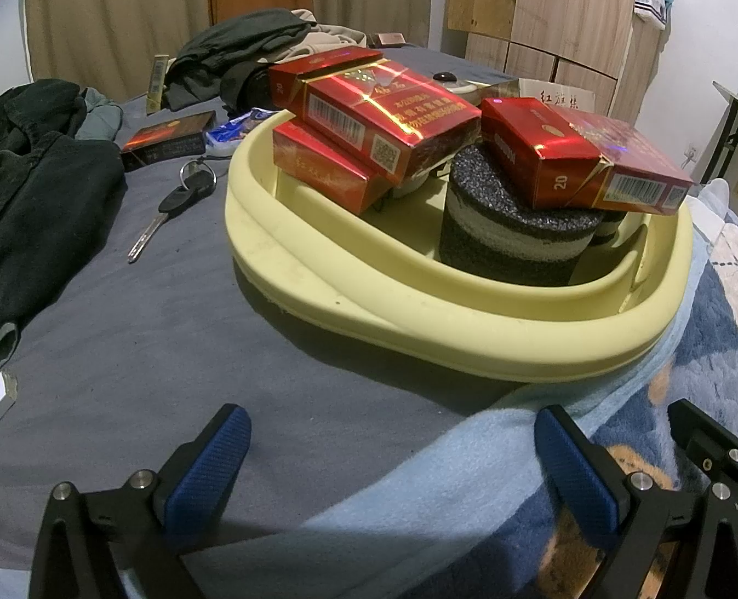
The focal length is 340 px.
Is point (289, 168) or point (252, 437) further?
point (289, 168)

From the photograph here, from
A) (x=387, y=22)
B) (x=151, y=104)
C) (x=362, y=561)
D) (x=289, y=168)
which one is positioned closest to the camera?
(x=362, y=561)

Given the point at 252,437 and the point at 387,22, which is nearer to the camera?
the point at 252,437

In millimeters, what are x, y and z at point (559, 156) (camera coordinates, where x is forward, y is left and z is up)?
(85, -57, 44)

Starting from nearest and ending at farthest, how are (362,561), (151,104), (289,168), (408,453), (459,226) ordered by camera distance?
(362,561), (408,453), (459,226), (289,168), (151,104)

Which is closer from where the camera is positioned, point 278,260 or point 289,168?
point 278,260

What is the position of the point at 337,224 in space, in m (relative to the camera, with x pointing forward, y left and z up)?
(0.127, 0.012, 0.028)

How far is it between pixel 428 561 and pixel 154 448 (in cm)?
9.7

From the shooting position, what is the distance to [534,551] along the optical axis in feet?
0.224

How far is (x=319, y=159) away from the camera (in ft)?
0.415

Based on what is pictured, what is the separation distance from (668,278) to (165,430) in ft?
0.625

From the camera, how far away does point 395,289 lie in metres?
0.090

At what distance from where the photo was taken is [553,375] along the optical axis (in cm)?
8.1

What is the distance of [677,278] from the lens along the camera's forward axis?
87mm

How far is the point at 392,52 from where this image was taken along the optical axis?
1.399 ft

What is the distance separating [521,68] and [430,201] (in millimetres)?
1856

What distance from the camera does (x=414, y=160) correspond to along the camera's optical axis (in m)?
0.109

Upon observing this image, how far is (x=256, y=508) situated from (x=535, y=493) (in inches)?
3.31

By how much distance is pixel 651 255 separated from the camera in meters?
0.113

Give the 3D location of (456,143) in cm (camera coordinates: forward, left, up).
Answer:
(12.0, -3.4, 6.2)

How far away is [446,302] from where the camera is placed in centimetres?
8.6

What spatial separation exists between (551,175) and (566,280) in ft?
0.145

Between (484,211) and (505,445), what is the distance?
7.4 centimetres
